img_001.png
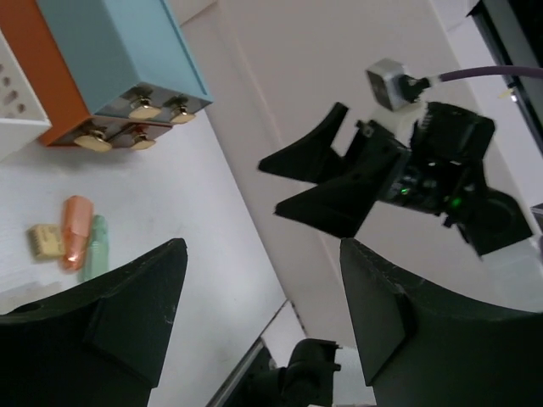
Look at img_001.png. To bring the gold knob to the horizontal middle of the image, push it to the right.
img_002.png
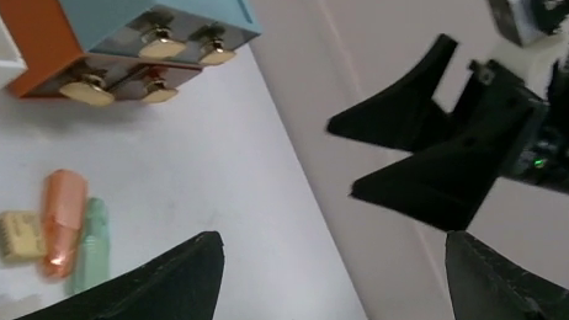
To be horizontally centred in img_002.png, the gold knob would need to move right.
